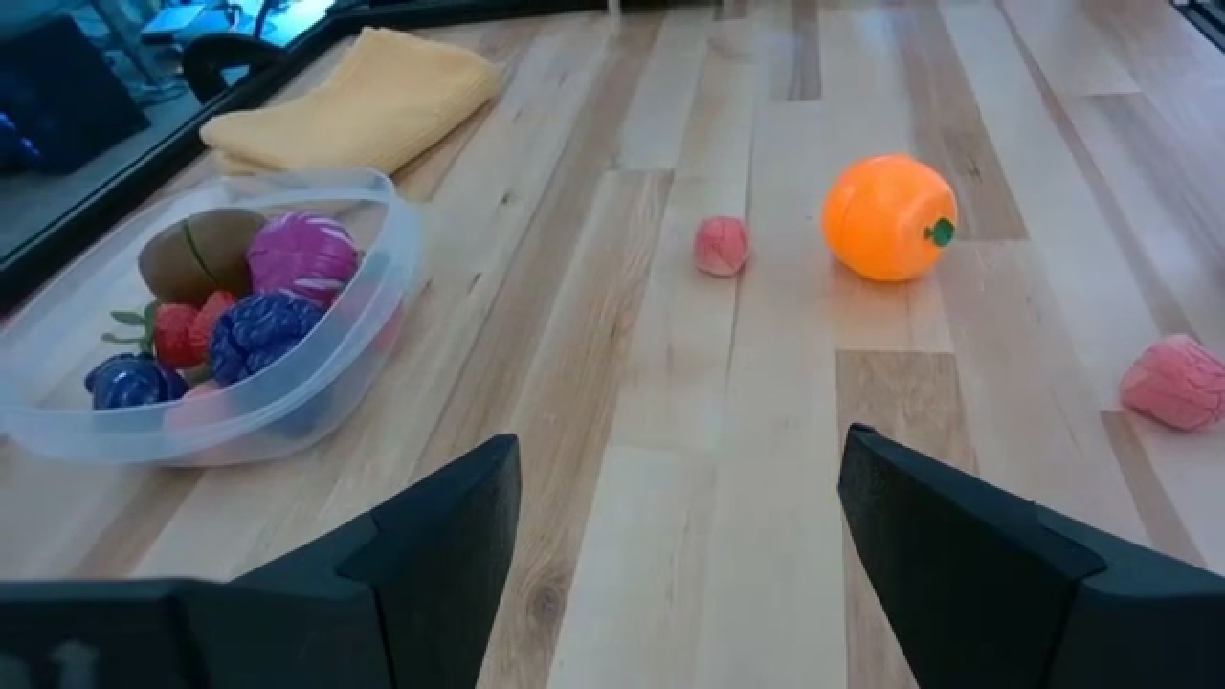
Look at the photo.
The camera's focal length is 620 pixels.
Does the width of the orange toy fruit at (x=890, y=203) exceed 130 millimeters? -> No.
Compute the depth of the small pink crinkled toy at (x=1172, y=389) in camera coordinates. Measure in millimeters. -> Approx. 210 millimeters.
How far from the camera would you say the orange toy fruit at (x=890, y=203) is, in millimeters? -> Approx. 261 millimeters.
